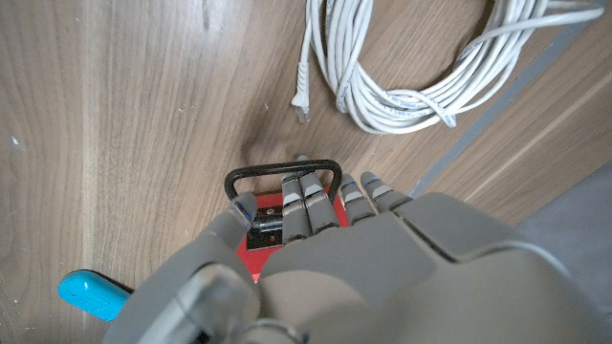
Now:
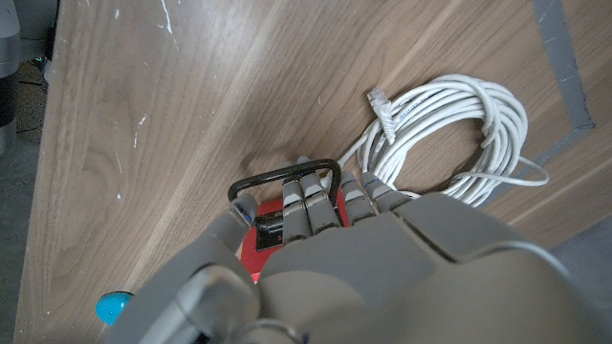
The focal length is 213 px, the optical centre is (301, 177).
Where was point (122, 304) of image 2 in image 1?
[86, 283]
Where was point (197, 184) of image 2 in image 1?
[107, 112]
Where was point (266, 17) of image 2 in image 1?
out of view
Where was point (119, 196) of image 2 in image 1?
[15, 140]
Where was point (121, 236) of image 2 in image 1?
[47, 198]
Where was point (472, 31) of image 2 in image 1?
out of view
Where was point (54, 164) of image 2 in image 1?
out of view
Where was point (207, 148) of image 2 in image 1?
[97, 49]
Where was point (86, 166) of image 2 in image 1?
out of view
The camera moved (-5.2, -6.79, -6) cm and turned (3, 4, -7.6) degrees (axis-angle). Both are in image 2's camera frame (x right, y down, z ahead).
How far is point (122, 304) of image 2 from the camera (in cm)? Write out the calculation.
In image 1: (86, 283)
Lens distortion: small, but non-square pixels can throw off triangulation
Estimated depth ≈ 30.2 cm
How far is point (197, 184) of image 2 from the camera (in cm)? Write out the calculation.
In image 1: (107, 112)
Lens distortion: small
Corrected for the turn = (107, 112) rotated by (-3, -4, 7.6) degrees = (92, 93)
Parallax in x = 92 − 197 = -105 px
Pixels from centre = 92 − 301 = -209 px
Depth = (focal length × move right − pixels from centre × move ahead) ÷ parallax = (213 × (-5.2) − (-209) × (-6)) ÷ (-105) = (-1107.6 − 1254) ÷ (-105) = -2361.6 ÷ (-105) = 22.5 cm
